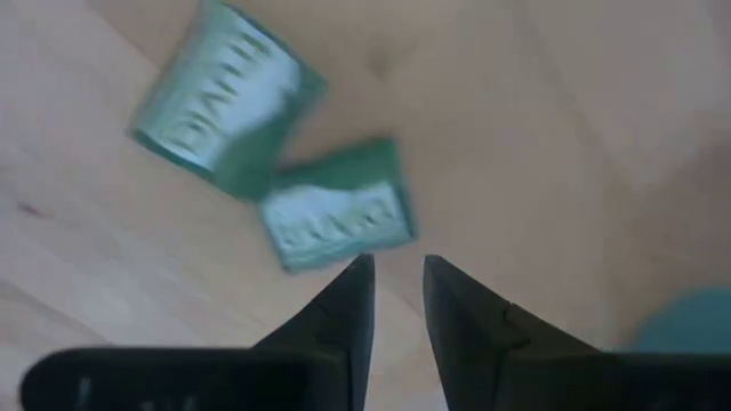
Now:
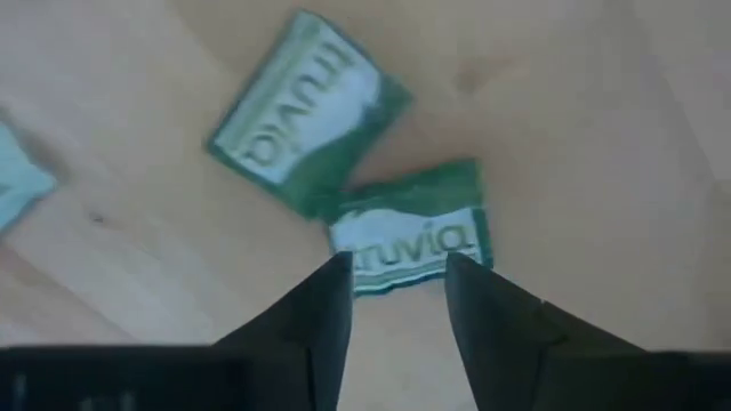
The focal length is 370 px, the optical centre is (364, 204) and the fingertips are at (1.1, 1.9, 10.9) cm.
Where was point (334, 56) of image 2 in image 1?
[250, 46]
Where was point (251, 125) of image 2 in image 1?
[174, 111]
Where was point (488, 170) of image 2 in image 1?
[404, 151]
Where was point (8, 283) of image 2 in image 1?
out of view
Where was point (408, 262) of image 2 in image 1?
[335, 234]
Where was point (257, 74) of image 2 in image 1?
[175, 63]
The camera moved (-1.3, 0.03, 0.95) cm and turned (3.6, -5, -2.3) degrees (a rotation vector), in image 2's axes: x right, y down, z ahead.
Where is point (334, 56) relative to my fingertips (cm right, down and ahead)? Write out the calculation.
Match in image 1: (250, 46)
Lens distortion: small
With the camera's turn undone = (250, 46) rotated by (-3.6, 5, 2.3) degrees = (292, 72)
Disparity in x = 292 - 334 = -42 px
Pixels from centre = 292 - 364 = -72 px
Depth = (focal length * move right - pixels from centre * move ahead) / disparity = (370 * (-1.3) - (-72) * 0.95) / (-42) = (-481 - (-68.4)) / (-42) = -412.6 / (-42) = 9.8 cm
Right of the camera = (x - centre x) * depth / focal length = (334 - 364) * 9.8 / 370 = -0.8 cm
Down from the camera = (y - centre y) * depth / focal length = (56 - 204) * 9.8 / 370 = -3.9 cm
Offset = (right, down, depth) - fingertips = (-0.8, -3.9, 9.8) - (1.1, 1.9, 10.9) = (-1.9, -5.8, -1.1) cm
Between the fingers? no
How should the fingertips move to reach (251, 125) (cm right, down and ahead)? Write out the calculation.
Match in image 1: (174, 111)
Lens distortion: small
With the camera's turn undone = (174, 111) rotated by (-3.6, 5, 2.3) degrees = (219, 132)
Disparity in x = 219 - 251 = -32 px
Pixels from centre = 219 - 364 = -145 px
Depth = (focal length * move right - pixels from centre * move ahead) / disparity = (370 * (-1.3) - (-145) * 0.95) / (-32) = (-481 - (-137.75)) / (-32) = -343.25 / (-32) = 10.7 cm
Right of the camera = (x - centre x) * depth / focal length = (251 - 364) * 10.7 / 370 = -3.3 cm
Down from the camera = (y - centre y) * depth / focal length = (125 - 204) * 10.7 / 370 = -2.3 cm
Offset = (right, down, depth) - fingertips = (-3.3, -2.3, 10.7) - (1.1, 1.9, 10.9) = (-4.4, -4.2, -0.2) cm
Between the fingers? no
